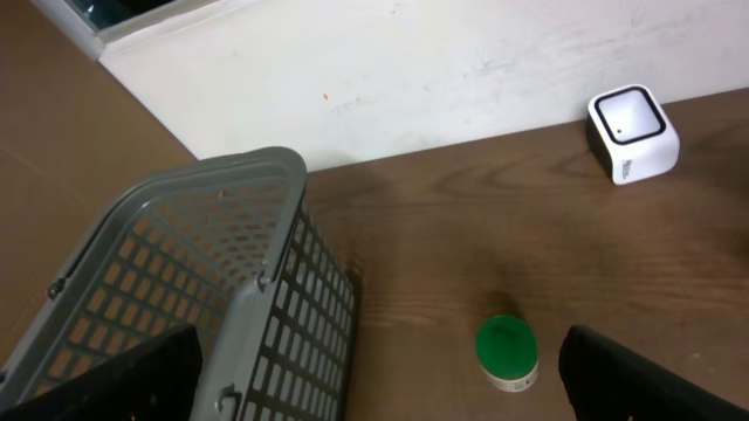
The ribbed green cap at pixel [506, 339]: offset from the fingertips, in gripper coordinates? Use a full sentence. Go 14.0 cm to the right, 23.6 cm down and 24.0 cm forward.
